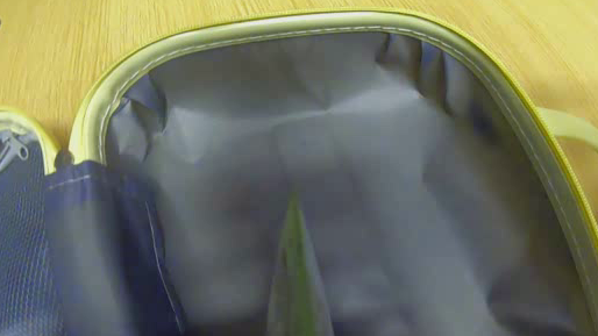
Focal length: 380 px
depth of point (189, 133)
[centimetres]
21.0 centimetres.
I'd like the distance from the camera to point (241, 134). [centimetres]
21.9 centimetres.
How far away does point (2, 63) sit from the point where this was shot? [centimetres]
27.8 centimetres.
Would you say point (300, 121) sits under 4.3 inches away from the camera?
No.
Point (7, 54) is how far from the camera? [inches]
11.1 inches.
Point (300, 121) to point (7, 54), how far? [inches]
12.9 inches.
